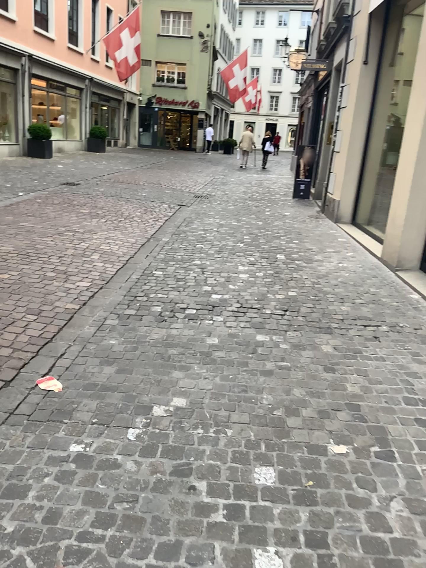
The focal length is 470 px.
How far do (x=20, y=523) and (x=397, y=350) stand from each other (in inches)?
101

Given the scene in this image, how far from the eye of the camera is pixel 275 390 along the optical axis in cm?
267

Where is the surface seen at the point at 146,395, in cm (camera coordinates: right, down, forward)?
(-36, 63, 256)

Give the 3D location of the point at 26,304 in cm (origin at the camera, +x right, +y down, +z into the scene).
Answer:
(-144, 20, 366)

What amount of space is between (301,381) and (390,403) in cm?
49

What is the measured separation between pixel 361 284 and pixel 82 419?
3.39 meters

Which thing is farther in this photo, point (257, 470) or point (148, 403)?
point (148, 403)

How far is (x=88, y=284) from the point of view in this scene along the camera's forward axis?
4.21m

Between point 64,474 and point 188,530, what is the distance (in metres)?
0.58

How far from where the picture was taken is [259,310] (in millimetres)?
3879

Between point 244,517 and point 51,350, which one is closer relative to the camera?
point 244,517

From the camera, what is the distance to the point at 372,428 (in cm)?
235

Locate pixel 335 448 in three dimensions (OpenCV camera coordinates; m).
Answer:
(0.57, 0.79, 2.18)

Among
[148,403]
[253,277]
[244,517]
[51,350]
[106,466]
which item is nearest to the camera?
[244,517]

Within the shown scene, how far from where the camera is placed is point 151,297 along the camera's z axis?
403 centimetres

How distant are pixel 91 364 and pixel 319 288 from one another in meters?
2.47

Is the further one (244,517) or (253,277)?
(253,277)

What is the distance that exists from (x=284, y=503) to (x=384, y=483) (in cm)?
46

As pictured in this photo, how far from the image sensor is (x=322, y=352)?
317cm

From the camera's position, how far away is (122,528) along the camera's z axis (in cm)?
167

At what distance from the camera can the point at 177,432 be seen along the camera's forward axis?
2244 mm

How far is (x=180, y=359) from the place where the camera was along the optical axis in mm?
2992

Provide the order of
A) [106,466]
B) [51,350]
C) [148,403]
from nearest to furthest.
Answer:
[106,466], [148,403], [51,350]
